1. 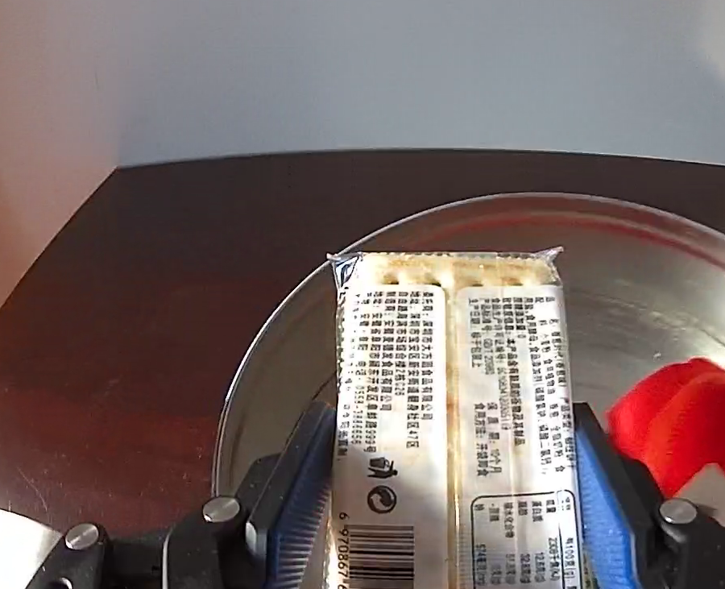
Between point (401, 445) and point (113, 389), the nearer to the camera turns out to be point (401, 445).
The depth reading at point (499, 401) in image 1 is 10.6 cm.
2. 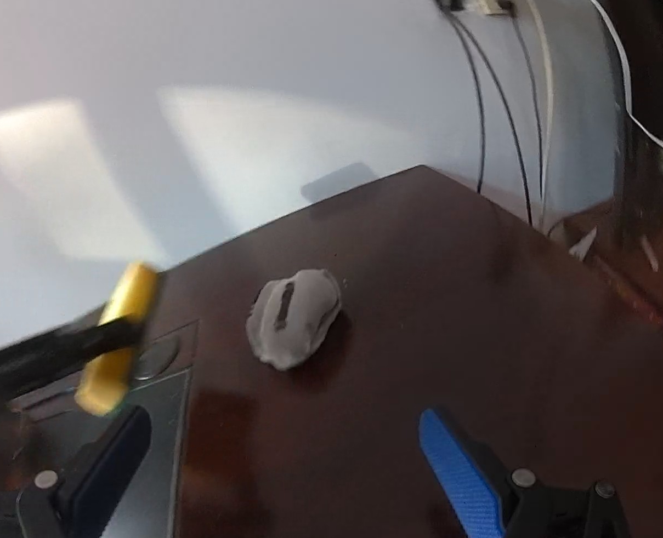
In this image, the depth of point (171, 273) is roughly 46.5 cm.
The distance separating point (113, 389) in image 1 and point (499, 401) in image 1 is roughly 24.7 cm.
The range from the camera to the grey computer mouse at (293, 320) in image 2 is 21.7 cm.
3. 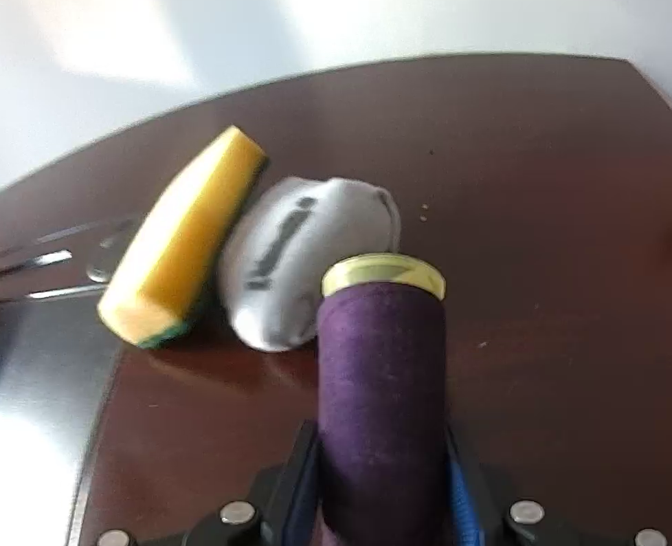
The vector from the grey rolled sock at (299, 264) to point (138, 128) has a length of 39.6 cm.
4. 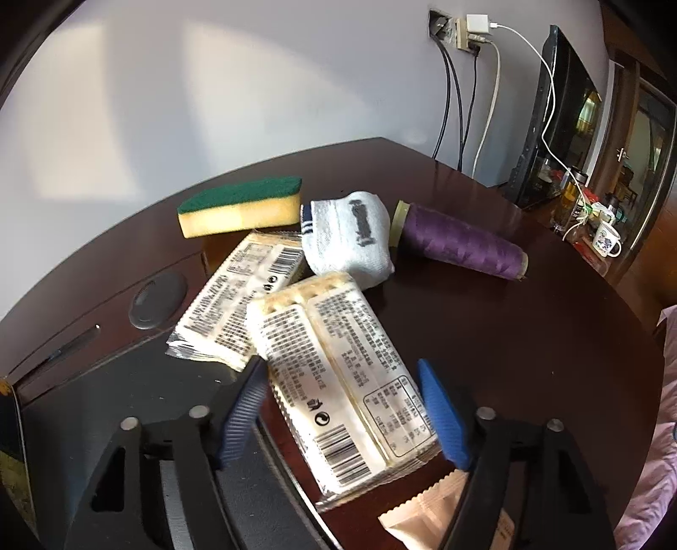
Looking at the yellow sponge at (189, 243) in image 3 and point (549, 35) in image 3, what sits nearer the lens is the yellow sponge at (189, 243) in image 3.
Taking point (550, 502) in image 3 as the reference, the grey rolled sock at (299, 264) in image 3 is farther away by 5.5 cm.
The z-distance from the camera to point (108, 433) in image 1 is 24.5 cm.
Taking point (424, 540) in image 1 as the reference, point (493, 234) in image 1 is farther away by 15.3 cm.
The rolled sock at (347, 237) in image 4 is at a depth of 15.4 cm.
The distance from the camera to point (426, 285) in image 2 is 26.5 cm.
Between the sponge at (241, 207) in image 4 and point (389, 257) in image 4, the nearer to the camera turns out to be point (389, 257) in image 4.
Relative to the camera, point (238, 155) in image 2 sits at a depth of 43.1 cm.
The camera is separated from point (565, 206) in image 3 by 19.9 cm.
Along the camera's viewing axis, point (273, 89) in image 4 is 28.2 cm out.
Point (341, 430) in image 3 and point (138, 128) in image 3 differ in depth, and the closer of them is point (341, 430) in image 3.
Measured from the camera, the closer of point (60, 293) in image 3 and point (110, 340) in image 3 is point (110, 340) in image 3.
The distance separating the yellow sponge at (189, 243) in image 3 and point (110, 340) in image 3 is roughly 9.3 cm.
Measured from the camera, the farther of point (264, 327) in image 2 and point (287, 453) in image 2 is point (264, 327) in image 2.
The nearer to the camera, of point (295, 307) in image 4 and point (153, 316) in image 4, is point (295, 307) in image 4.
